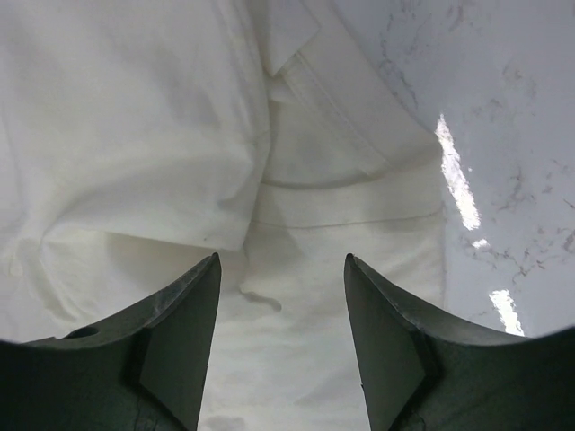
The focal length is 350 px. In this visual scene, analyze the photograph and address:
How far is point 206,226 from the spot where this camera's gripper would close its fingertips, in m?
0.05

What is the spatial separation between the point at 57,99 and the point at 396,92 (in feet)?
0.56

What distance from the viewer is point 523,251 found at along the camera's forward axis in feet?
0.52

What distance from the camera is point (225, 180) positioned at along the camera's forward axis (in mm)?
170

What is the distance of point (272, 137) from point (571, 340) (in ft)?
0.46

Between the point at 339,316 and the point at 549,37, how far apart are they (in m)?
0.16

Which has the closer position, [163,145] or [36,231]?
[163,145]

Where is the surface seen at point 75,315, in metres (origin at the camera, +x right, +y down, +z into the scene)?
(-0.158, 0.075, 0.261)

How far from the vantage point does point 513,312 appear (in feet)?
0.57

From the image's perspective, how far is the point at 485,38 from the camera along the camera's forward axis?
126 mm

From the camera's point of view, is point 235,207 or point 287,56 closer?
point 287,56

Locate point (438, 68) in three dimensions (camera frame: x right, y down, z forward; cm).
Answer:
(5.9, -5.7, 13.4)

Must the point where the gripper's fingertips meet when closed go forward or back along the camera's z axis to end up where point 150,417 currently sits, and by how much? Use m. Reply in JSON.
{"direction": "back", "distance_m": 0.075}

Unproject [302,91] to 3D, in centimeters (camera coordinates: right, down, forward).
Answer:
(0.7, -5.4, 15.0)

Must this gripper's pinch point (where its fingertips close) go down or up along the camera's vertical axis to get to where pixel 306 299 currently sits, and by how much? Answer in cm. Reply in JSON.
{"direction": "down", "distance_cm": 2.7}

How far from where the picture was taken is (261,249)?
0.639ft

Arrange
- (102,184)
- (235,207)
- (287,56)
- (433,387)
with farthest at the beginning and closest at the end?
(102,184)
(235,207)
(287,56)
(433,387)

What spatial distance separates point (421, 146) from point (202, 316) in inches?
4.37

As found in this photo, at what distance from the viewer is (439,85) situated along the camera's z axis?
13.7 cm

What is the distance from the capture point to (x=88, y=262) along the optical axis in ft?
0.72

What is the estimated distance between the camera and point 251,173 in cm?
16.4

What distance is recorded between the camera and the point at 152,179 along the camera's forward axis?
0.18 metres

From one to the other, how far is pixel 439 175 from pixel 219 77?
0.11m

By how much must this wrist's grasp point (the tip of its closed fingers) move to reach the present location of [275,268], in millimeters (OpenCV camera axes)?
(-4, 9, 50)

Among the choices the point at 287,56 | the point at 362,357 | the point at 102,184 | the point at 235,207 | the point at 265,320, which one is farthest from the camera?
the point at 265,320

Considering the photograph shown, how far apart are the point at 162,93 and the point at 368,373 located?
0.487 feet

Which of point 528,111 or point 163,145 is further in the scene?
point 163,145
